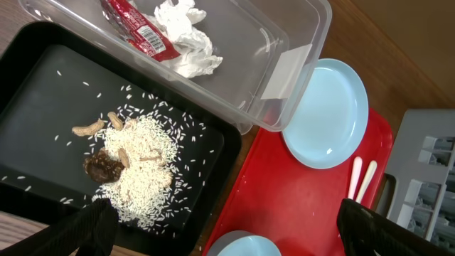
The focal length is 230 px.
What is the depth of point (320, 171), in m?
0.42
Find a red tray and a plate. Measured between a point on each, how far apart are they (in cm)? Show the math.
Red tray: pixel (283, 203), depth ≈ 38.7 cm
Plate: pixel (324, 131), depth ≈ 41.3 cm
Offset across the image ≈ 14.5 cm
Depth offset = 41.3 − 38.7 = 2.6 cm
Distance = √(offset across the image² + depth offset²) = √(14.5² + 2.6²) = 14.7 cm
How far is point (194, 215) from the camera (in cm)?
31.9
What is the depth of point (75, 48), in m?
0.26
